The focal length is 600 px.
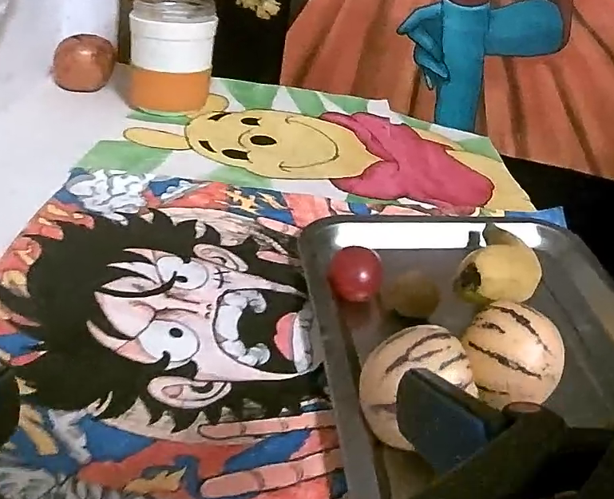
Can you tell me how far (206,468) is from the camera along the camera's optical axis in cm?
21.8

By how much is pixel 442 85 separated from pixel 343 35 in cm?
16.3

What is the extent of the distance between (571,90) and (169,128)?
0.639 meters

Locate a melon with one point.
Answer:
(391, 378)

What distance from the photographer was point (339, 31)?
0.809 meters

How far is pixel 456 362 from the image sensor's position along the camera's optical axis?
0.747 ft

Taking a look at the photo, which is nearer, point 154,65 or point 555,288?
point 555,288

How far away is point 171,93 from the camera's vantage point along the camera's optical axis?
0.530m

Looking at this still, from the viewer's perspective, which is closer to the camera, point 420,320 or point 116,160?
point 420,320

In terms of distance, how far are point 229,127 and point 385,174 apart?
155mm

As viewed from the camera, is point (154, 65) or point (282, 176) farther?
point (154, 65)

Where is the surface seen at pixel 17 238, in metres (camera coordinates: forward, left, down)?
(0.322, 0.170, -0.006)

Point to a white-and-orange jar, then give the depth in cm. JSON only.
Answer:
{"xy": [172, 52], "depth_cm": 50.7}

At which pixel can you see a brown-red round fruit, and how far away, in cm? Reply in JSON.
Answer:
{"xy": [85, 61], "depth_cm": 54.1}

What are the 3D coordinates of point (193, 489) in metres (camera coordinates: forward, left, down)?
(0.207, 0.040, 0.090)

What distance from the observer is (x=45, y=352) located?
25.1 centimetres

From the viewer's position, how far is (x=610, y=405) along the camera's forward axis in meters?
0.279

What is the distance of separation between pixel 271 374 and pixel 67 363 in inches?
3.71

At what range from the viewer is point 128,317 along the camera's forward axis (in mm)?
285

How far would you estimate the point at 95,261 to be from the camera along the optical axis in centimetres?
31.7
